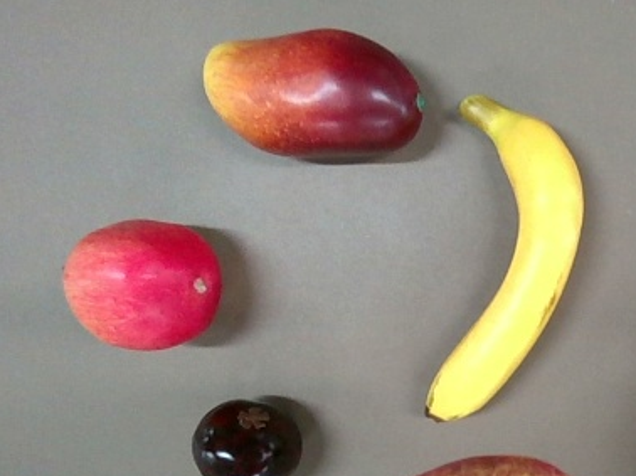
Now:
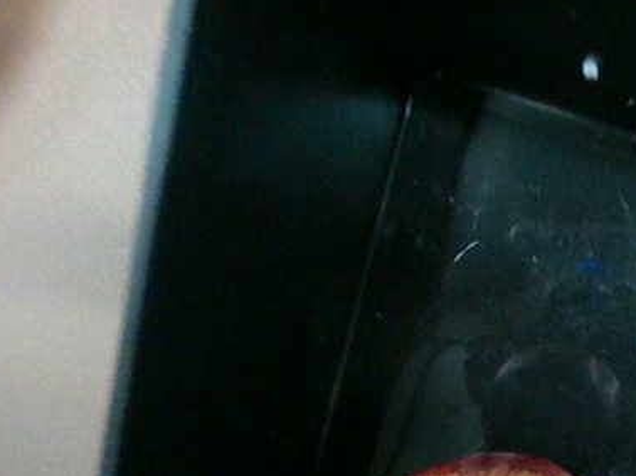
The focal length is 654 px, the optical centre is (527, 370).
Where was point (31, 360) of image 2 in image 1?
out of view
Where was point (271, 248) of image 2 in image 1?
out of view
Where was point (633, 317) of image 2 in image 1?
out of view
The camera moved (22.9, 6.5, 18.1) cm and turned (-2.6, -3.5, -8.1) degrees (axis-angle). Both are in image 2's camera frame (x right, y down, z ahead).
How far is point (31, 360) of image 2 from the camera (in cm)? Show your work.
Same point in image 1: out of view, so can't triangulate
Depth by eye ≈ 24.6 cm
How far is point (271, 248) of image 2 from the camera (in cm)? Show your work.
Same point in image 1: out of view, so can't triangulate
Depth by eye ≈ 16.0 cm
